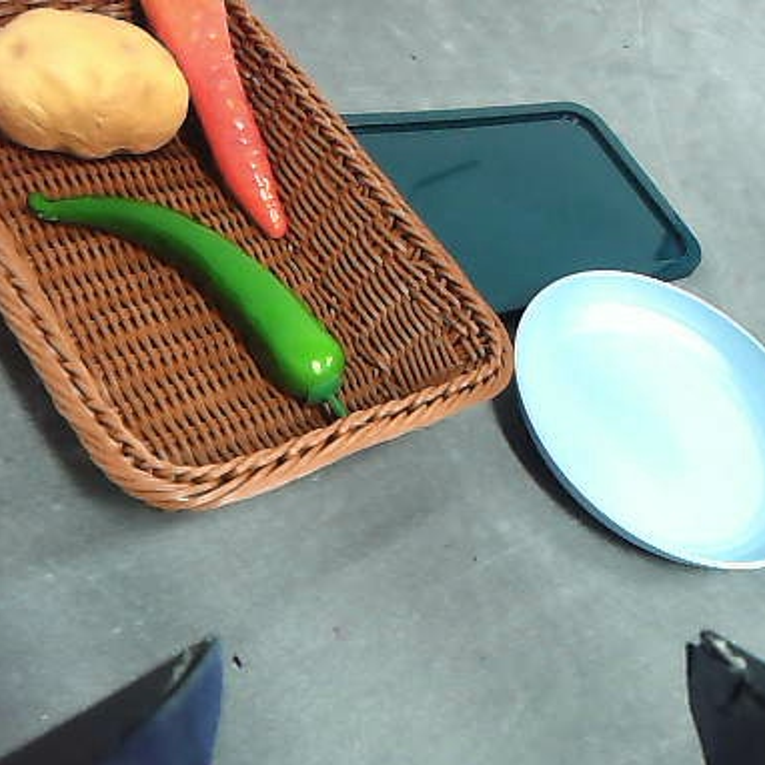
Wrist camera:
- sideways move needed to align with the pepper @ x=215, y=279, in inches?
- 4.3 inches left
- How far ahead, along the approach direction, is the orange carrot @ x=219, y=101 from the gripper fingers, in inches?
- 14.5 inches
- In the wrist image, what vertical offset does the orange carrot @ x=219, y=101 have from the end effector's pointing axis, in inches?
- 3.5 inches up
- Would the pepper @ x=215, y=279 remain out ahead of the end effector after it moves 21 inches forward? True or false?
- false
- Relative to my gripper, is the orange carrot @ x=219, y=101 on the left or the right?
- left
